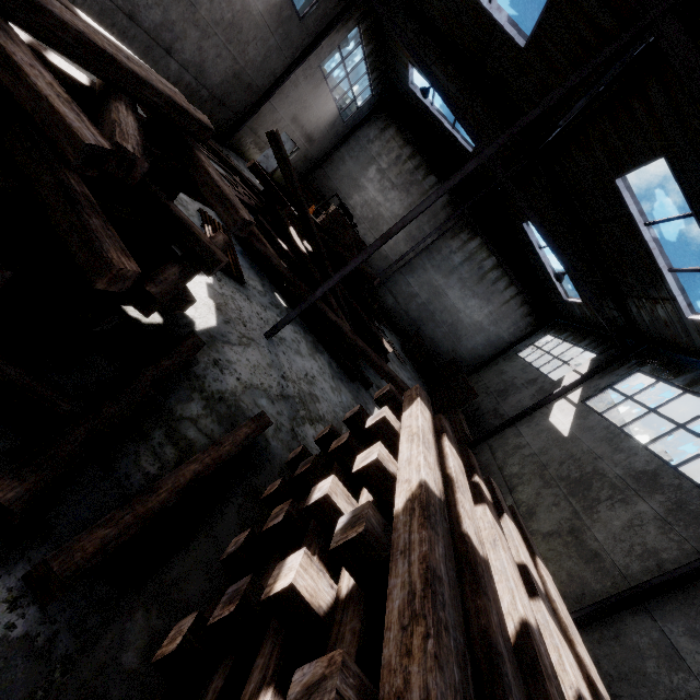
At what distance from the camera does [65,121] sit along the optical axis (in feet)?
7.31

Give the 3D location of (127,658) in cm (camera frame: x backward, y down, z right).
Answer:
(-214, 189, -136)

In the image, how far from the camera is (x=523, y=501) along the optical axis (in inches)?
405

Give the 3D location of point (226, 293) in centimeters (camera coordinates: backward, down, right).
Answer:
(-628, -101, -221)

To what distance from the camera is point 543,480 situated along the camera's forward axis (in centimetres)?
1046

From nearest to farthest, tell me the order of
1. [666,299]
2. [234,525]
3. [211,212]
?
[234,525] → [211,212] → [666,299]

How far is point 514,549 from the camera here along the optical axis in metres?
3.21

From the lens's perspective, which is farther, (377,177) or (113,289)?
(377,177)

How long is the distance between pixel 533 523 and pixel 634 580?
2739mm

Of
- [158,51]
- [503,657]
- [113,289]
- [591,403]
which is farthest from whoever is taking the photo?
[591,403]

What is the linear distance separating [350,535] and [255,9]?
13837mm

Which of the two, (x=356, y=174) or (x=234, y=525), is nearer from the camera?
(x=234, y=525)

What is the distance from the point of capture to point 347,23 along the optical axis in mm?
12930

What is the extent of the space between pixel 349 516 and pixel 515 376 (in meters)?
17.8

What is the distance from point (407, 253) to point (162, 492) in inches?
482

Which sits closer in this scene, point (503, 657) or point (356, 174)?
point (503, 657)

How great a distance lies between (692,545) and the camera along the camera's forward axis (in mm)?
6586

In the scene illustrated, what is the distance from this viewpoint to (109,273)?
2.37m

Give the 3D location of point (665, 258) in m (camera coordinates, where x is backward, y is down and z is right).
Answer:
(-9.59, -2.50, 8.65)

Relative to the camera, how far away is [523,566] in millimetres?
3018

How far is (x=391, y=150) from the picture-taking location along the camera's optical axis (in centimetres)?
2023

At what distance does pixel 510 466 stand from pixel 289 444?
32.4 feet

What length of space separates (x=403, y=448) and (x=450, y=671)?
65.2 inches
